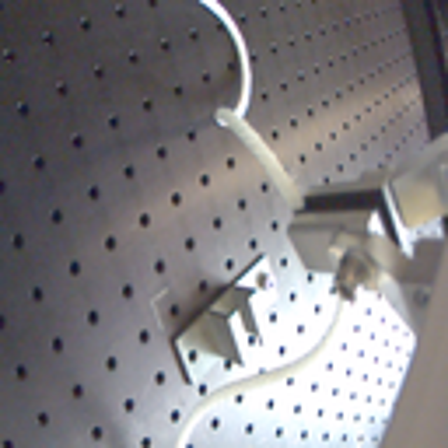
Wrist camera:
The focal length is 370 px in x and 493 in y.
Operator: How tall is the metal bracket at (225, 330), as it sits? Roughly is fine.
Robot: 3 cm
